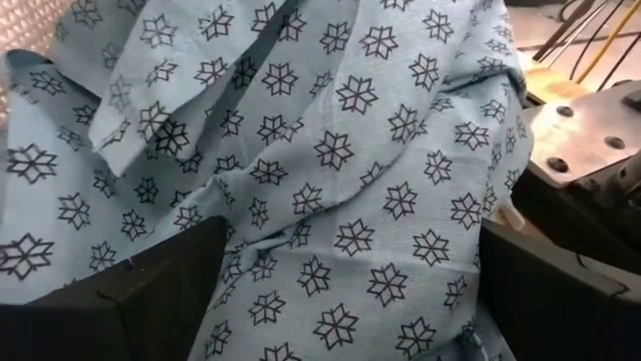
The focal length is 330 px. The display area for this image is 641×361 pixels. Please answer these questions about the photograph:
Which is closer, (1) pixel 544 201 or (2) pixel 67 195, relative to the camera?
(2) pixel 67 195

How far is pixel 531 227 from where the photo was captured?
154mm

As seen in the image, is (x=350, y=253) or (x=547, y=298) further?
(x=350, y=253)

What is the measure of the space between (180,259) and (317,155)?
4.6cm

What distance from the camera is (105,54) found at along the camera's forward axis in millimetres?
127

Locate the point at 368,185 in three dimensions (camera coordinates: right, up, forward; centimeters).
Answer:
(1.4, -0.1, 9.6)

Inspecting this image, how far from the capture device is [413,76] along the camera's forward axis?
10.0cm

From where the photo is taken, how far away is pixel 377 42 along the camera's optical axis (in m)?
0.100

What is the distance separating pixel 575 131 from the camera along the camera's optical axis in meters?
0.182

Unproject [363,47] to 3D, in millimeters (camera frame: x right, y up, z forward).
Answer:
(13, 41, 100)

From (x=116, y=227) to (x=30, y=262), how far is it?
0.025 meters

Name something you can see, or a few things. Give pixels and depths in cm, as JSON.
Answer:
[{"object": "patterned blue cloth", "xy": [331, 150], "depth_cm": 9.5}]

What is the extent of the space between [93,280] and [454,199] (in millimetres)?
90

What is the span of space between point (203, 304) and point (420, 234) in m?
0.064

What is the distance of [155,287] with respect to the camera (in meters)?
0.068

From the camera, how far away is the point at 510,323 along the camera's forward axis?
8.4cm

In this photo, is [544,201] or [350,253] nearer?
[350,253]

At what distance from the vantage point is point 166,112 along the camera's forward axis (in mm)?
104
